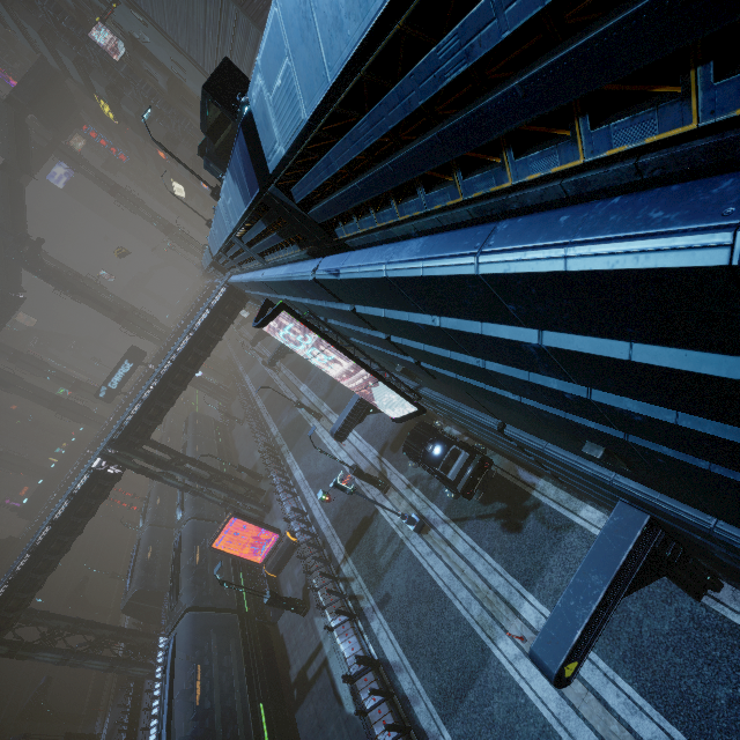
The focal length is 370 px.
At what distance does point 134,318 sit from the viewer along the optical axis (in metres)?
55.5

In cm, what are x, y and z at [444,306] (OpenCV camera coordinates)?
(77, -65, 382)

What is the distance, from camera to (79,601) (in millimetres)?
41719

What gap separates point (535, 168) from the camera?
2.19 m

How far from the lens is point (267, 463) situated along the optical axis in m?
31.8

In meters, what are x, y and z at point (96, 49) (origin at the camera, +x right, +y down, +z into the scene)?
(-23.81, -27.94, 32.22)

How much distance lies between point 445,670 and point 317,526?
1163 cm

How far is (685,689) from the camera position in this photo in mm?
8734

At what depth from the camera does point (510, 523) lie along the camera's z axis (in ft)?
46.0

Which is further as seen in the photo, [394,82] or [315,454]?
[315,454]

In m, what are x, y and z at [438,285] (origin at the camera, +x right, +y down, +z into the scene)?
(0.63, -0.78, 3.40)

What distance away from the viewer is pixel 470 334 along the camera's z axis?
13.5 feet

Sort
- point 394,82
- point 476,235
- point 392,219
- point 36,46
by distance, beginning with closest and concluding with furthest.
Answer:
point 394,82
point 476,235
point 392,219
point 36,46

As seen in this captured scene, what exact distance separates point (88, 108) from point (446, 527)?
77.9 m

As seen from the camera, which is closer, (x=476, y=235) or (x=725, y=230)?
(x=725, y=230)

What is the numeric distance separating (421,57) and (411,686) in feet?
57.4

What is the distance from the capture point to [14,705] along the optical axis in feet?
102

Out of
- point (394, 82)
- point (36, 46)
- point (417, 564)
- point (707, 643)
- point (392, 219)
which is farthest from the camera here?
point (36, 46)

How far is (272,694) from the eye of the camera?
17.0m

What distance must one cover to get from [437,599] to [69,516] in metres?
22.6

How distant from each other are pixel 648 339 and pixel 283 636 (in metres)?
23.5

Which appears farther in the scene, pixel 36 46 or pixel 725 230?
pixel 36 46

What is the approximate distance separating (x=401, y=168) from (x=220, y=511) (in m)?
31.6
